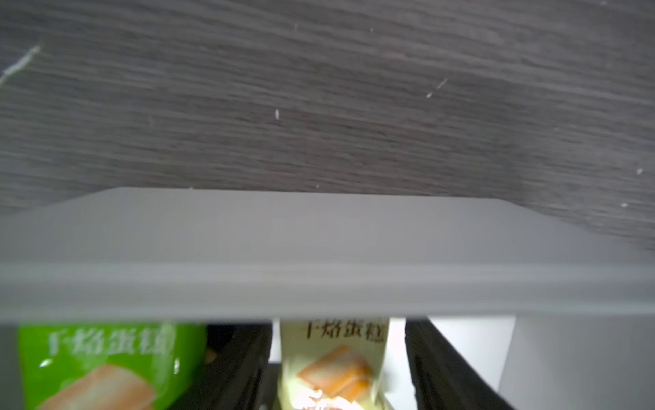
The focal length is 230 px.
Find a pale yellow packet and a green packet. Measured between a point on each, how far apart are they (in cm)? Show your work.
Pale yellow packet: at (333, 351), depth ≈ 7.7 cm
Green packet: at (89, 366), depth ≈ 6.0 cm
Difference across the image ≈ 6.4 cm
Depth difference = 7.7 - 6.0 = 1.7 cm
Total distance = √(difference across the image² + depth difference²) = √(6.4² + 1.7²) = 6.6 cm
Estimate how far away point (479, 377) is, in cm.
6.4
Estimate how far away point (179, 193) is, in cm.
7.7
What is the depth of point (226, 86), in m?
0.077
